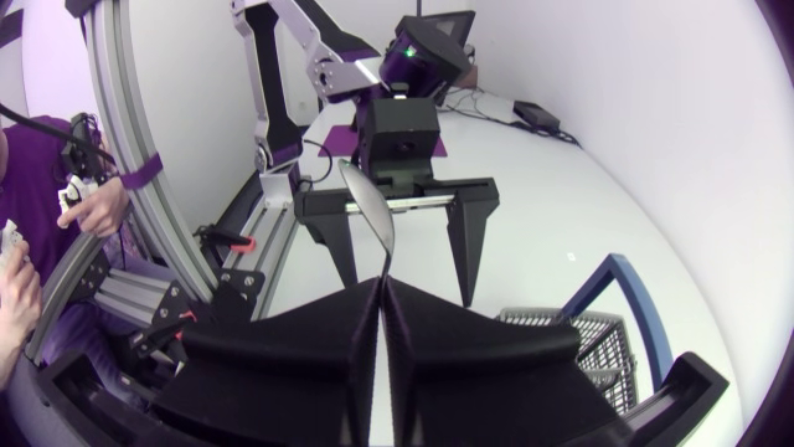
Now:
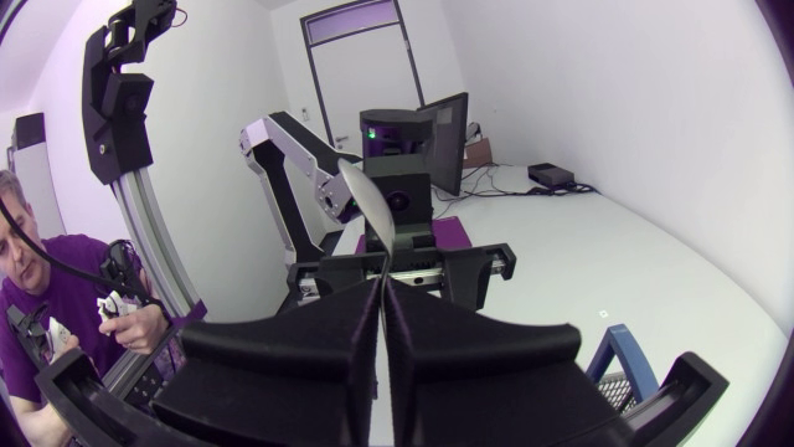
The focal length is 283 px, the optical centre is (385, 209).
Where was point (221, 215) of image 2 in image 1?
[190, 98]
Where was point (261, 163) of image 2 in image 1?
[250, 23]
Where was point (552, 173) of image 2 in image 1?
[539, 113]
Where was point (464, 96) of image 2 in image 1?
[471, 14]
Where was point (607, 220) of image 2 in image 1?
[584, 174]
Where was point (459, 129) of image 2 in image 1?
[457, 44]
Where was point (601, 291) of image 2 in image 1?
[571, 235]
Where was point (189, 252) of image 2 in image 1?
[152, 136]
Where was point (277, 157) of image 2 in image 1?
[269, 18]
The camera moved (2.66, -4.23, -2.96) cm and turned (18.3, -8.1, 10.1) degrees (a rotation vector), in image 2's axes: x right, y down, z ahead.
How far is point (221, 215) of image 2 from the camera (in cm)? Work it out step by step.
Same point in image 1: (190, 98)
Lens distortion: too large to triangulate
Depth: about 153.1 cm
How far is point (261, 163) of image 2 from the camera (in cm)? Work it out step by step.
Same point in image 1: (250, 23)
Lens distortion: too large to triangulate
Depth: about 46.3 cm
